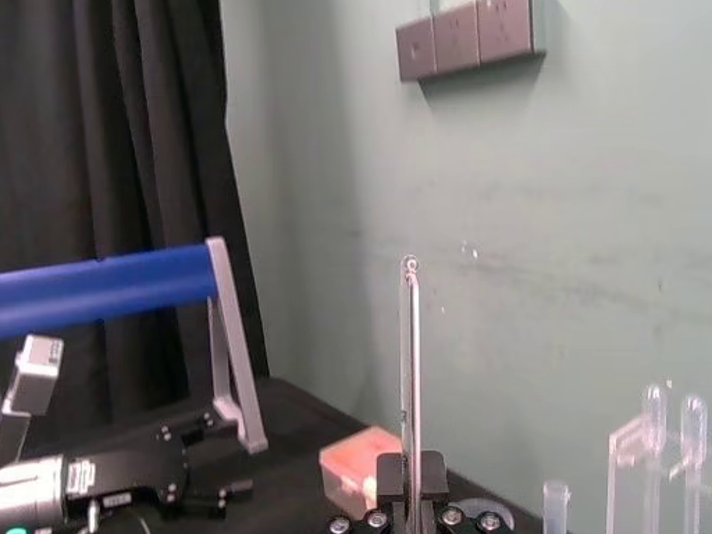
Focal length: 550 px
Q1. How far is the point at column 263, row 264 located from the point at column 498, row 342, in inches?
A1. It comes to 32.6 inches.

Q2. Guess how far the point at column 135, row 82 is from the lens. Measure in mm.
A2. 1036 millimeters, roughly.

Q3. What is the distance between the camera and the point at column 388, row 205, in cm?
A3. Around 105.7 centimeters.

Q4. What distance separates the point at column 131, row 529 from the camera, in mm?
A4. 586 millimeters.

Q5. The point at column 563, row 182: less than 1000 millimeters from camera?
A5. yes

